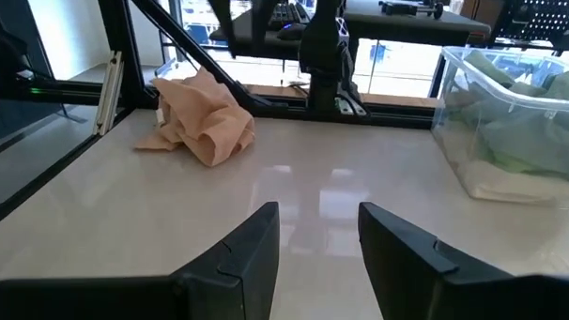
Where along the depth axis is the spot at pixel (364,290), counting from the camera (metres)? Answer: 0.275
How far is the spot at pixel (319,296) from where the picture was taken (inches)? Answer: 10.5
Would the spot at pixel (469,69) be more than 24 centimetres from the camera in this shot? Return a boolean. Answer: true
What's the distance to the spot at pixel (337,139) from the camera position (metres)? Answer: 0.514
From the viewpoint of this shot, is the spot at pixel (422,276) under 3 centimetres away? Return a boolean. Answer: false
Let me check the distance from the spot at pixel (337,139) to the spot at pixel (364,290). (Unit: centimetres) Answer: 28.6
